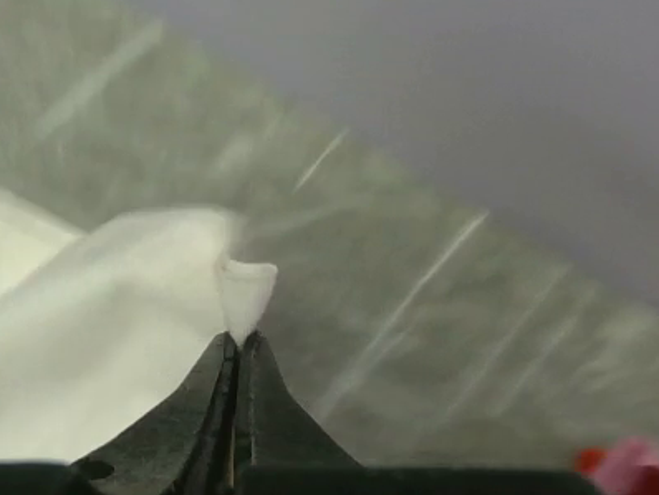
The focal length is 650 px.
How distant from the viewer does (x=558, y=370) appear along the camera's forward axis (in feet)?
0.956

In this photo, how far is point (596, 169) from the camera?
284 millimetres

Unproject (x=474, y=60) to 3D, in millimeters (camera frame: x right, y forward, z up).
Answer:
(57, 267, 74)

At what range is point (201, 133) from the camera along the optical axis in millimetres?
247

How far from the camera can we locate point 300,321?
0.253 meters

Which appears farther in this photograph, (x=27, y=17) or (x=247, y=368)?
(x=27, y=17)

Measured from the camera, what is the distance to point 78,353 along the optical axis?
20.7 centimetres

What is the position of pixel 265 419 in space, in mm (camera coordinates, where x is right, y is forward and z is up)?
(-9, 92, -25)

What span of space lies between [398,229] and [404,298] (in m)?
0.029

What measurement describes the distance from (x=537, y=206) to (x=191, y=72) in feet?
0.507

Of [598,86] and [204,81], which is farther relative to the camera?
[598,86]

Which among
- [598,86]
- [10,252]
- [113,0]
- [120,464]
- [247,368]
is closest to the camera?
[120,464]

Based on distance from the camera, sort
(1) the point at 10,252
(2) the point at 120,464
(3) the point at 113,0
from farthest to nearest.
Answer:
(3) the point at 113,0, (1) the point at 10,252, (2) the point at 120,464

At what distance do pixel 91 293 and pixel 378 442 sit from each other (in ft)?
0.416

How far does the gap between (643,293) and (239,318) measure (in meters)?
0.223

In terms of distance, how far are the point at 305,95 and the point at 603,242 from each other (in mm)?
145

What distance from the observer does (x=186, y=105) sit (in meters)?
0.246

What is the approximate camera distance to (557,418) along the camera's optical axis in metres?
0.289

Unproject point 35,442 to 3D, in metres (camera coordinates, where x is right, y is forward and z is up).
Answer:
(-0.098, 0.206, -0.065)

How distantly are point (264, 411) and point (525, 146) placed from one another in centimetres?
21.5

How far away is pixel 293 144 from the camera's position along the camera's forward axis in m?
0.259

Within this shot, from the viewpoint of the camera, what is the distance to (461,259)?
28.0 centimetres
